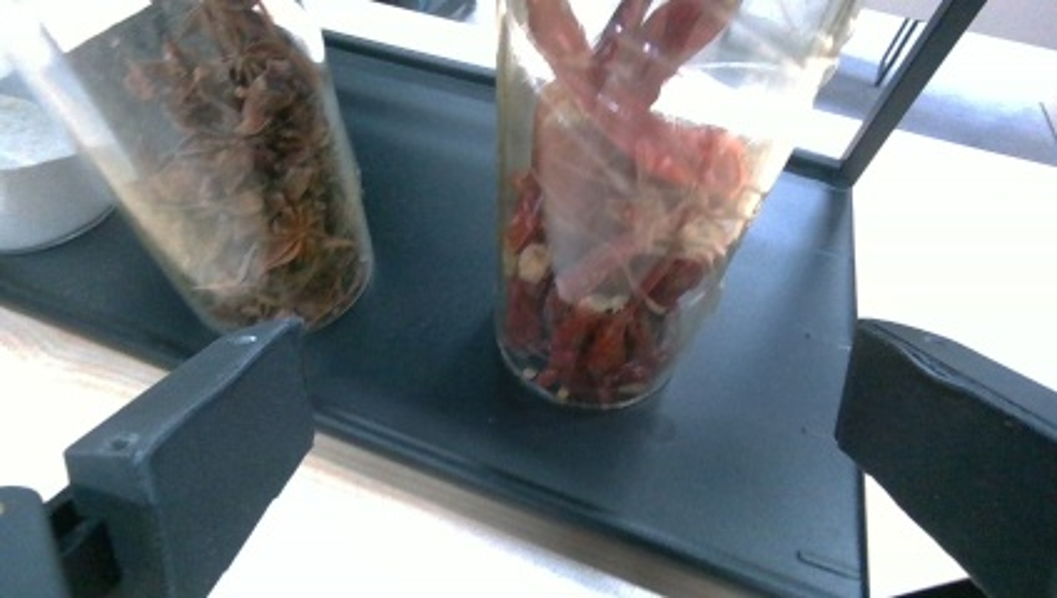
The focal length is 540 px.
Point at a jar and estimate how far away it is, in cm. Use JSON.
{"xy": [188, 93], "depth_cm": 12.0}
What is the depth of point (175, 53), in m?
0.11
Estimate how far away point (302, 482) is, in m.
0.16
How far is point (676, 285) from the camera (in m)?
0.13
